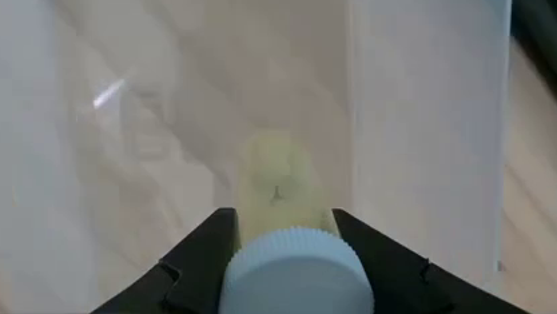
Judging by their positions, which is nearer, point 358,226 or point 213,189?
point 358,226

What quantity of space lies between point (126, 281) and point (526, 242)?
7.64 inches

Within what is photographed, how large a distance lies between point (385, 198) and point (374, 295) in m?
0.13

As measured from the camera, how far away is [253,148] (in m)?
0.19

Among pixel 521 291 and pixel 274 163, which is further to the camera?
pixel 521 291

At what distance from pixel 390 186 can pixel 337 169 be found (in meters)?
0.03

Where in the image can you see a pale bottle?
(274,181)

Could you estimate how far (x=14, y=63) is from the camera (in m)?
0.17

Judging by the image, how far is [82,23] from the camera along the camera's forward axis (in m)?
0.17

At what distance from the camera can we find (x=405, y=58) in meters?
0.19

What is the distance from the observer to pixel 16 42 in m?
0.16

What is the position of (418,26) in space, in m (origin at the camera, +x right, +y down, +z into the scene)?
(0.059, -0.056, 0.189)

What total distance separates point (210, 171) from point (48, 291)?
9.3 cm

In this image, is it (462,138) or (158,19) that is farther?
(462,138)

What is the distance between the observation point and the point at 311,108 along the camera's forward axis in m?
0.19

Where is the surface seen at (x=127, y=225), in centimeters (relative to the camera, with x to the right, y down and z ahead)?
(-6.7, 3.0, 18.8)

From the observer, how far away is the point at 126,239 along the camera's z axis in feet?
0.62

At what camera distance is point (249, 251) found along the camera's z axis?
75 mm
